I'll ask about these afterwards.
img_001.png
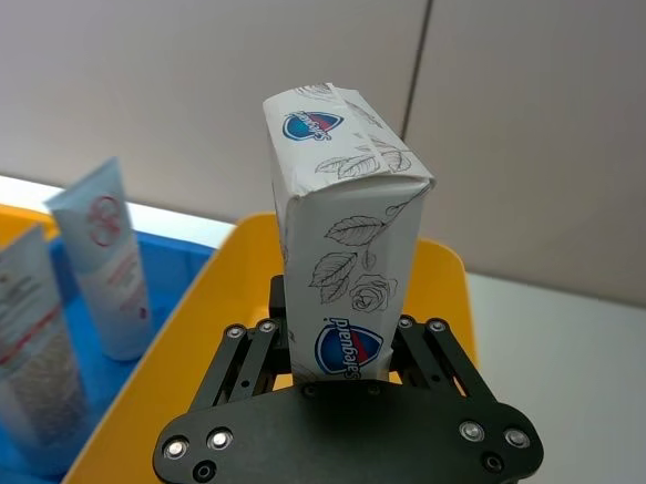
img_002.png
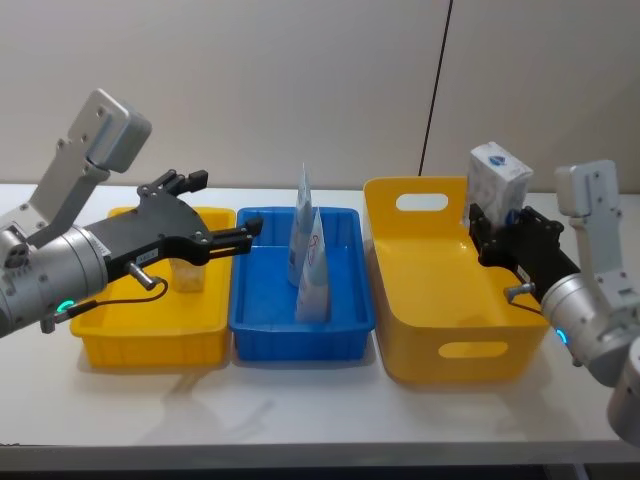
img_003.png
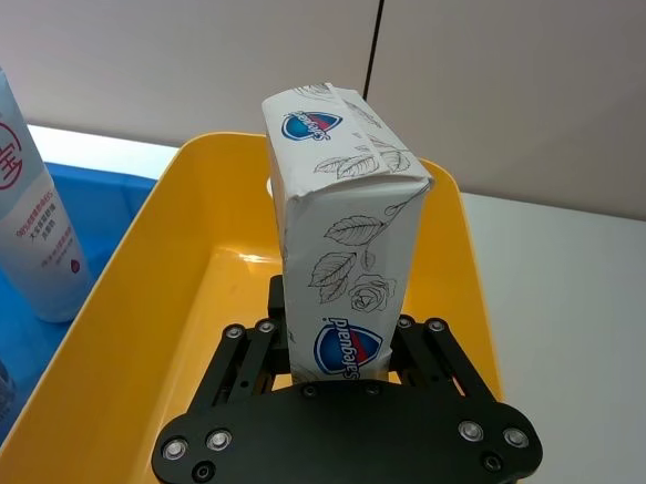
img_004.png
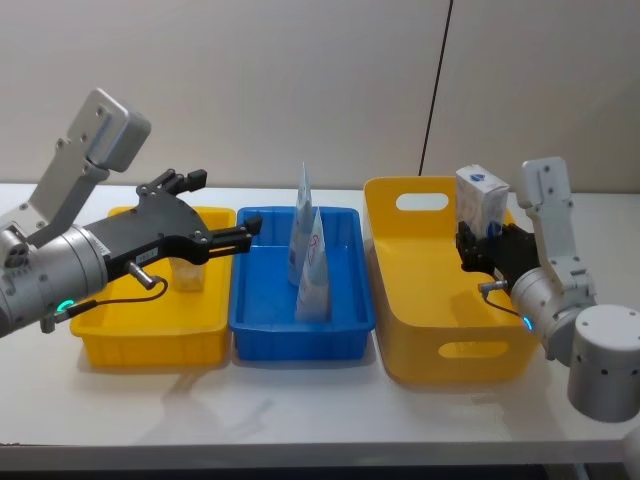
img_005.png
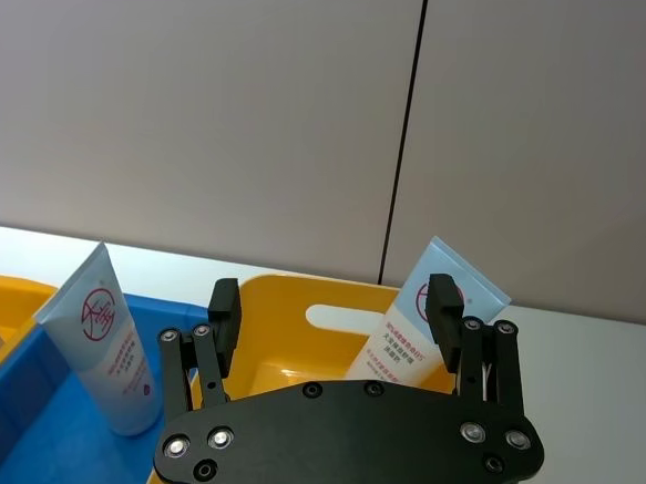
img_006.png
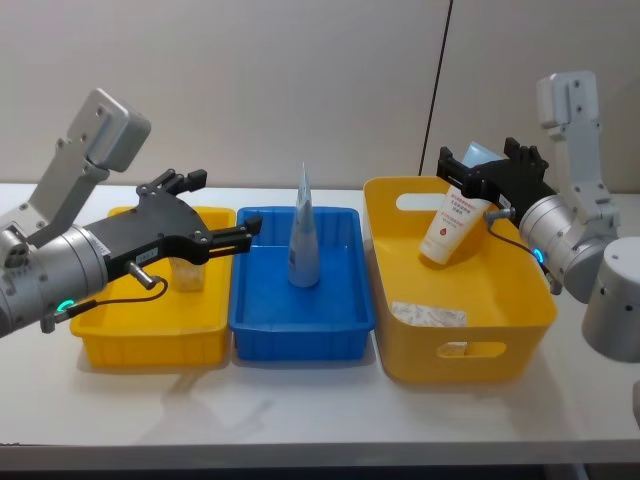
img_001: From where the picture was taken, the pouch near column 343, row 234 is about 10.0 cm away.
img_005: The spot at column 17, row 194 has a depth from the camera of 55.9 cm.
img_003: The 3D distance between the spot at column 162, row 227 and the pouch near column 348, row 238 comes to 20.6 cm.
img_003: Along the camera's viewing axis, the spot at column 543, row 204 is 48.3 cm out.
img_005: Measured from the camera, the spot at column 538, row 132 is 37.4 cm away.
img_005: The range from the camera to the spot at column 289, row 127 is 41.8 cm.
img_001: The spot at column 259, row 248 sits 38.1 cm from the camera.
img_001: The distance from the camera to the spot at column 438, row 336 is 15.1 cm.
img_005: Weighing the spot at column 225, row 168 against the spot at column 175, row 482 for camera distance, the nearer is the spot at column 175, row 482.
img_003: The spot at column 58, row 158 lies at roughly 45.7 cm from the camera.
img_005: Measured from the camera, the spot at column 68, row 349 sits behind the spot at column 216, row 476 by 18.0 cm.
